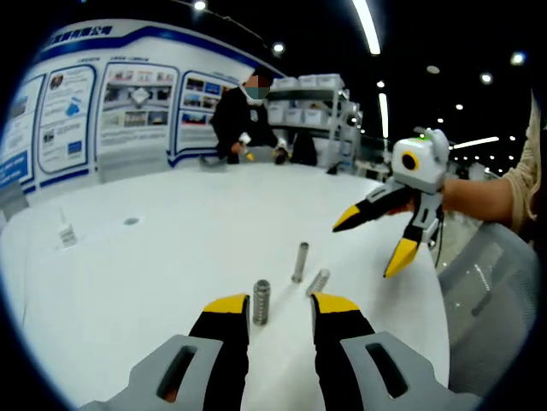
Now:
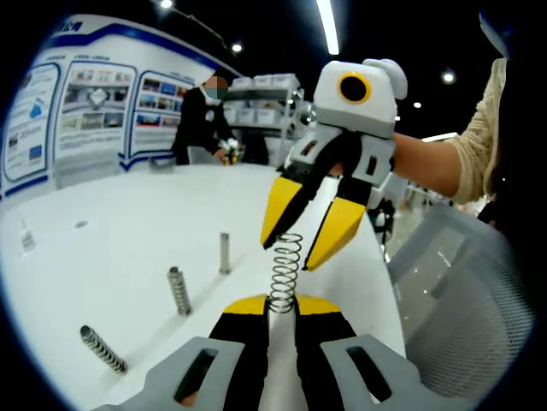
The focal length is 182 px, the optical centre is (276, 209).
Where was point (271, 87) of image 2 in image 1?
[316, 88]
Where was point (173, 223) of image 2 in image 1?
[236, 226]
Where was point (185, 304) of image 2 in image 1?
[264, 315]
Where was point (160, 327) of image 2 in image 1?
hidden
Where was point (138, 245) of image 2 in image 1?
[200, 247]
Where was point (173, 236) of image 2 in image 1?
[238, 240]
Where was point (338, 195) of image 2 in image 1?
moved
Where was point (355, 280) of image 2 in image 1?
[413, 291]
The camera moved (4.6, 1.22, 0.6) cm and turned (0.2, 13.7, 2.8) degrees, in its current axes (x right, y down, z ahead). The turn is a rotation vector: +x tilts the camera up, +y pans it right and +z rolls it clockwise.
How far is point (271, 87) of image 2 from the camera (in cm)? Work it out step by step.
Match in image 1: (316, 88)
Lens distortion: too large to triangulate
Estimated depth ≈ 201.6 cm
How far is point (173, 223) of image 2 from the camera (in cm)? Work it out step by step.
Match in image 1: (236, 226)
Lens distortion: too large to triangulate
Estimated depth ≈ 33.4 cm
